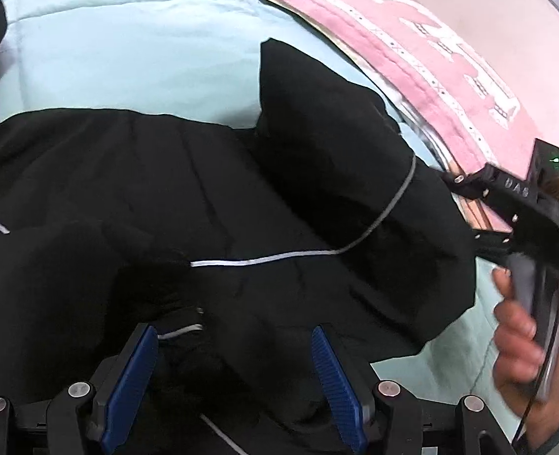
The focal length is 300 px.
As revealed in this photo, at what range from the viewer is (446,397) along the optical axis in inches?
9.68

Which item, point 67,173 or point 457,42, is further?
point 457,42

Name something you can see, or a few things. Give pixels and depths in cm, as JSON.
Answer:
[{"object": "pink blanket", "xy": [416, 40], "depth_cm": 42.7}, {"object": "black hooded jacket", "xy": [145, 187], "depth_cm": 19.3}, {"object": "mint-green bed cover", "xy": [126, 40], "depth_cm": 27.3}]

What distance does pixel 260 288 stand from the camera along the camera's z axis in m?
0.197

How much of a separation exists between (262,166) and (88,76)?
19.6 centimetres

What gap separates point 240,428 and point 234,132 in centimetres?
23.6

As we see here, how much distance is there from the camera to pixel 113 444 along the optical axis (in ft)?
0.172

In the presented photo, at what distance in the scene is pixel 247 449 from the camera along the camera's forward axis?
0.147 meters

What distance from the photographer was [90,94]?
22.1 centimetres

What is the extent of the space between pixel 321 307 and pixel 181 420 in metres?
0.122

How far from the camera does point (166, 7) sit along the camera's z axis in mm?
339

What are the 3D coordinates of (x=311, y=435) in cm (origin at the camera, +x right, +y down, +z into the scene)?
(2.6, 13.3, 16.5)

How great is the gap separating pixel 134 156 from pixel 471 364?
40.7cm

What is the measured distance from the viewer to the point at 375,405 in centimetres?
7.2

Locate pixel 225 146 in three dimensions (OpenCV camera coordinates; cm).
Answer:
(-4.3, -6.6, 24.1)

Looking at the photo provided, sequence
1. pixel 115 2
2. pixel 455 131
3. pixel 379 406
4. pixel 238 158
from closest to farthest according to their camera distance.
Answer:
pixel 379 406
pixel 238 158
pixel 115 2
pixel 455 131

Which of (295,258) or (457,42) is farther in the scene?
(457,42)

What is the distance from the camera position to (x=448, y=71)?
1.361ft
